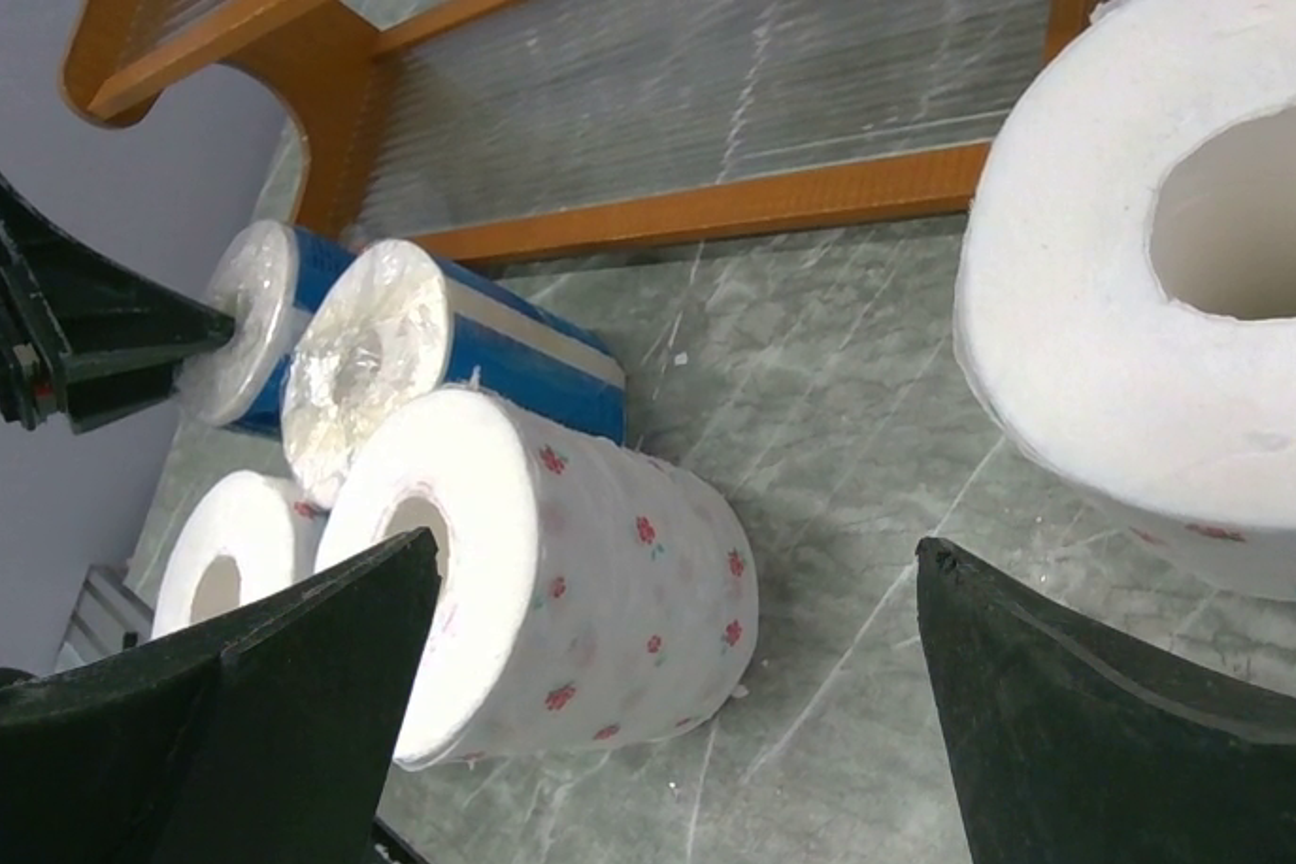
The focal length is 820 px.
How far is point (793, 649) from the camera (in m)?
0.295
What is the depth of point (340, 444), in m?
0.314
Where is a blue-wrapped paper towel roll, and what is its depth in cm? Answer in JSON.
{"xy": [417, 329], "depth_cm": 30.1}
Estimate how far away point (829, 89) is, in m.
0.345
